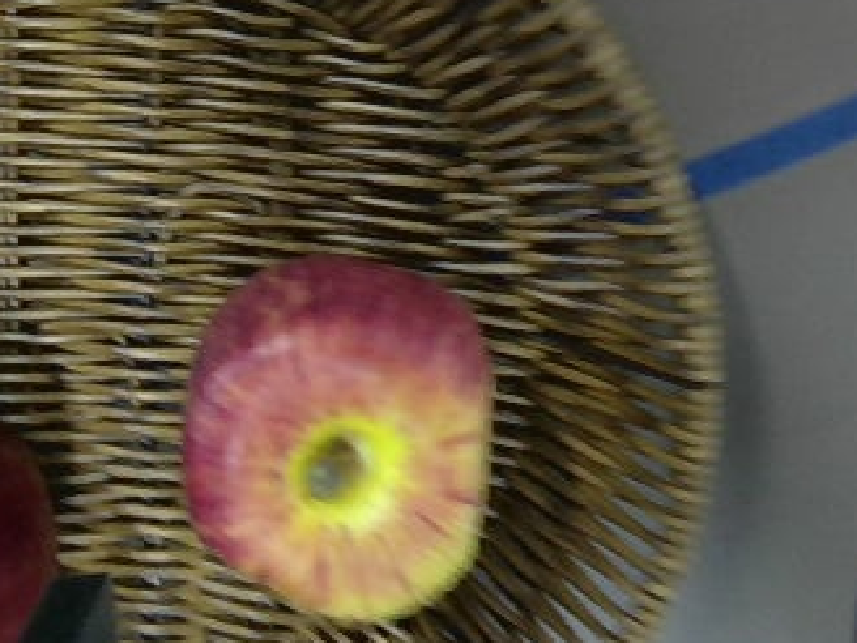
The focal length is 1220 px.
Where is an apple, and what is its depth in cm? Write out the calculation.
Pixel: (338, 406)
Edge pixels: (325, 614), (348, 257)
Size in pixels = √((348 − 325)² + (614 − 257)²) = 358 px
True size ≈ 6.8 cm
Distance from the camera = focal length × true size ÷ size in pixels = 1220 × 6.8 ÷ 358 = 23.2 cm
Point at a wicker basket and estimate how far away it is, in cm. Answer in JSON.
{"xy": [43, 53], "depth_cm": 27.6}
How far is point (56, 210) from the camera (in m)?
0.282
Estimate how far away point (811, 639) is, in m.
0.311
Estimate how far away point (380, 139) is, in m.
0.281
